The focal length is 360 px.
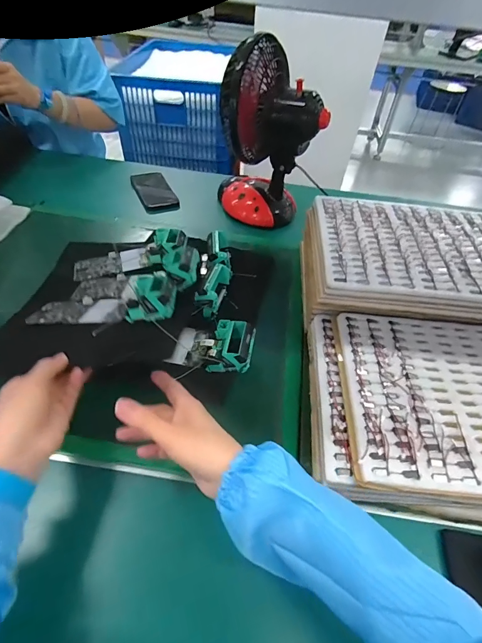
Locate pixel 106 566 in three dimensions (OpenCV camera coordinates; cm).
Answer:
(-14.0, 25.4, 37.1)

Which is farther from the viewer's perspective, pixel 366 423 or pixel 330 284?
pixel 330 284

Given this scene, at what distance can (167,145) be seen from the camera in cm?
134.4

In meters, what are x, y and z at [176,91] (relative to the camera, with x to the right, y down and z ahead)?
(-0.218, -0.780, 1.216)

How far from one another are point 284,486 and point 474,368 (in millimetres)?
339

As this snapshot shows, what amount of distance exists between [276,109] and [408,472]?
0.643 metres

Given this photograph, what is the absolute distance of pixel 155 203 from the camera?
0.800 meters

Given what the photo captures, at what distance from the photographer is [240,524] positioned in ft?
0.957

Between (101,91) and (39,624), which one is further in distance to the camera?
(101,91)

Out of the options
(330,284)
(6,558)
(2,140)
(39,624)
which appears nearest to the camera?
(6,558)

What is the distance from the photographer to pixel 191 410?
1.153 ft

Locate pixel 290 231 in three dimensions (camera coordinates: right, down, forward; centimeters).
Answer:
(10.5, -18.9, 75.4)

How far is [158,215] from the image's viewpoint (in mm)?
776

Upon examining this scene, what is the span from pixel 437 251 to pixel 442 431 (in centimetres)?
28.1

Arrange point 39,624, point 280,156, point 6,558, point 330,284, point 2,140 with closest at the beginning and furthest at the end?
1. point 6,558
2. point 39,624
3. point 330,284
4. point 280,156
5. point 2,140

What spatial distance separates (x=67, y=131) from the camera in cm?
95.0

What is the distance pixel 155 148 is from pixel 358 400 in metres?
1.275

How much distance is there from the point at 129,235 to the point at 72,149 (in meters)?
0.462

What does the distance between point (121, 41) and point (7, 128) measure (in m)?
1.815

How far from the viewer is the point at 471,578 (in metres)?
0.381

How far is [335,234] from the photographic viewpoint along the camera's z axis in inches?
21.84

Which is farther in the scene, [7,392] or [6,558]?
[7,392]

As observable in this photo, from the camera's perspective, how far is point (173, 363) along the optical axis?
0.502 meters
